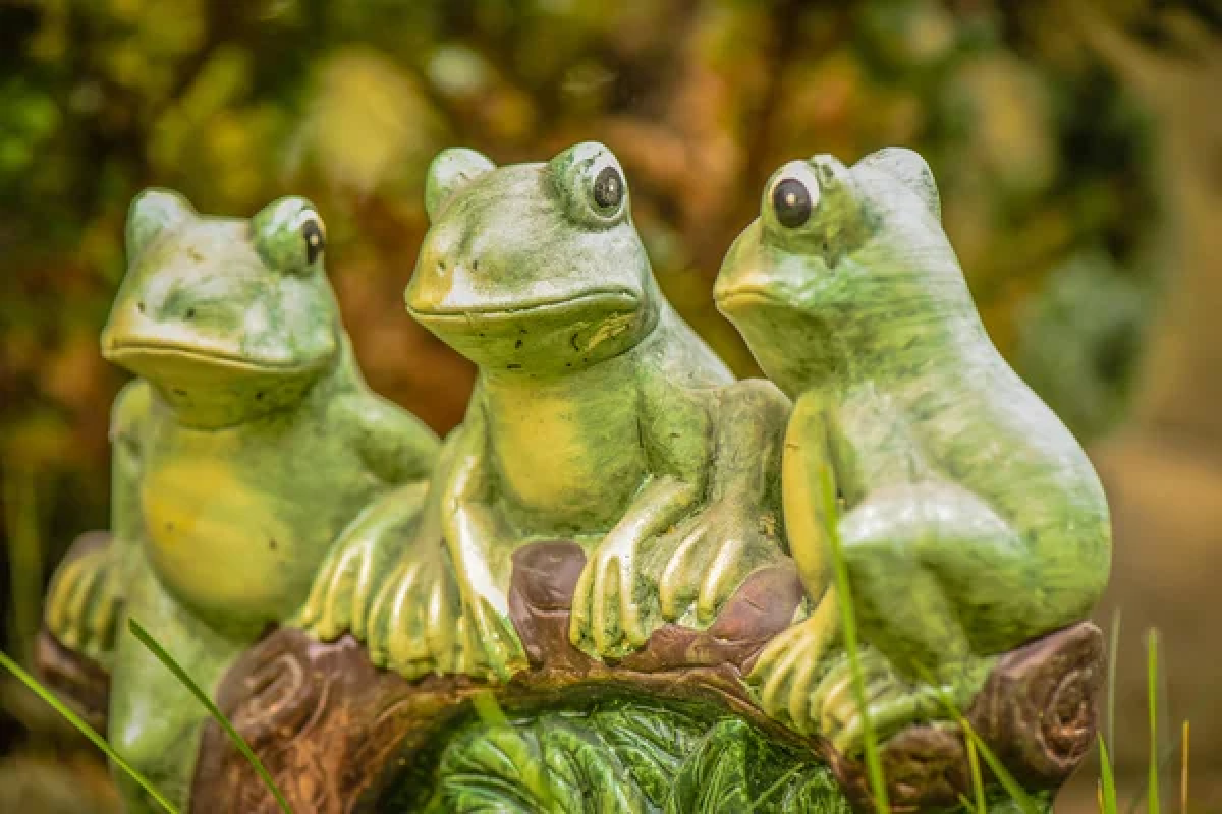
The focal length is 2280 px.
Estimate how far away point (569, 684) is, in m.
0.554
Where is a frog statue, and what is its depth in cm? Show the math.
Location: (225, 464)
Edges: (145, 806), (280, 202)
Apparent size = sqrt((280 - 145)^2 + (806 - 202)^2) = 619 px
Actual size: about 16.4 cm
Distance from the camera = focal length * actual size / apparent size = 2280 * 16.4 / 619 = 60.4 cm
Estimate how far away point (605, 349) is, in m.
0.545
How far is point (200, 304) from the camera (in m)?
0.570
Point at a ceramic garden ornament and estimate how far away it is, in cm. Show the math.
Location: (903, 450)
Edges: (829, 157), (964, 707)
Apparent size = sqrt((964 - 829)^2 + (707 - 157)^2) = 566 px
Actual size: about 12.4 cm
Distance from the camera = focal length * actual size / apparent size = 2280 * 12.4 / 566 = 50.0 cm
